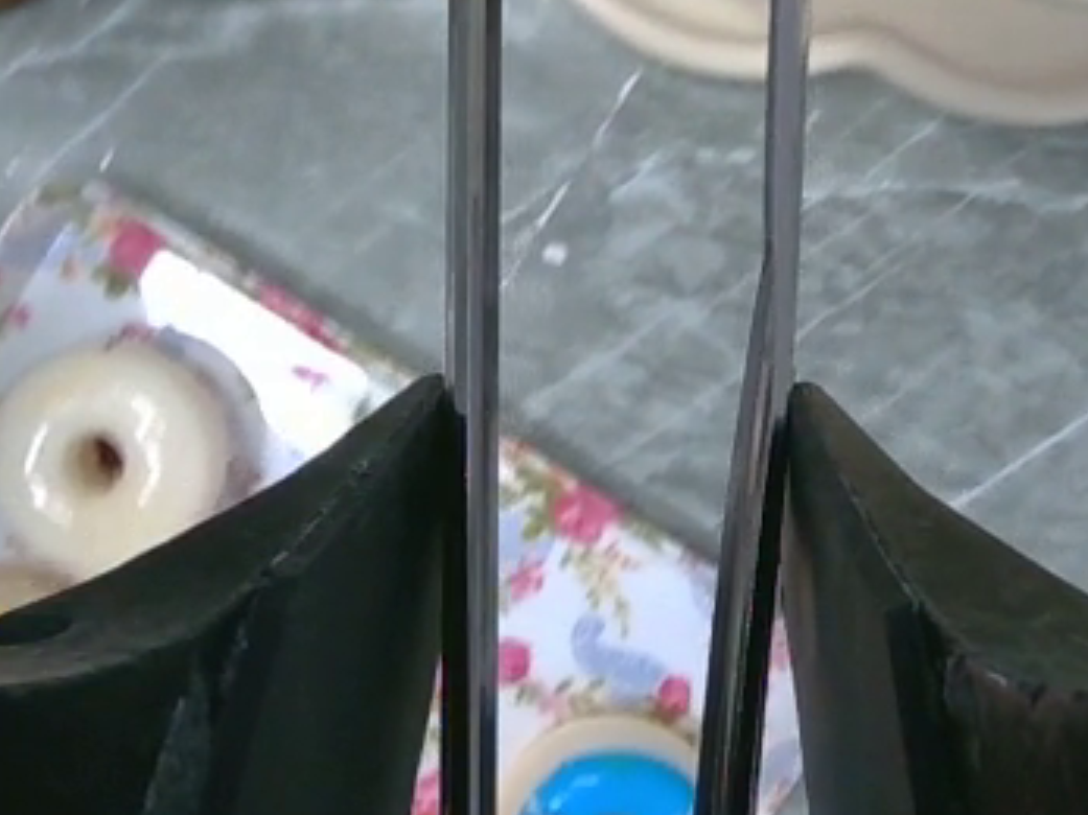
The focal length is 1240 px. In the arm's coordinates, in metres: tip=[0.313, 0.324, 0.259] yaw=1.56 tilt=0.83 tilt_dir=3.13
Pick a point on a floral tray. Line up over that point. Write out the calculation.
Floral tray: pixel (606, 606)
Spot straight below the gripper: (651, 278)
Error right in the picture ≈ -0.014 m
Error up in the picture ≈ -0.105 m
Picture right, in the arm's axes = (cos(yaw), sin(yaw)) = (cos(1.56), sin(1.56)) = (0.011, 1.000)
Picture up, in the arm's axes = (-sin(yaw), cos(yaw)) = (-1.000, 0.011)
Move = error right * picture right + error up * picture up = -0.014 * (0.011, 1.000) + (-0.105) * (-1.000, 0.011) = (0.105, -0.015) m
Target = tip + move = (0.313, 0.324) + (0.105, -0.015) = (0.418, 0.309) m
Distance to move = sqrt(0.105^2 + (-0.015)^2) = 0.106 m
Lined up to begin with (within 0.02 m)? 0.106 >= 0.02, so no
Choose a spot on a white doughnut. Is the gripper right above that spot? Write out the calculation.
White doughnut: pixel (111, 446)
Spot straight below the gripper: (651, 278)
Error right in the picture ≈ -0.161 m
Error up in the picture ≈ -0.049 m
Picture right, in the arm's axes = (cos(yaw), sin(yaw)) = (cos(1.56), sin(1.56)) = (0.011, 1.000)
Picture up, in the arm's axes = (-sin(yaw), cos(yaw)) = (-1.000, 0.011)
Move = error right * picture right + error up * picture up = -0.161 * (0.011, 1.000) + (-0.049) * (-1.000, 0.011) = (0.047, -0.162) m
Target = tip + move = (0.313, 0.324) + (0.047, -0.162) = (0.360, 0.162) m
Distance to move = sqrt(0.047^2 + (-0.162)^2) = 0.169 m
Lined up (within 0.02 m)? 0.169 >= 0.02, so no
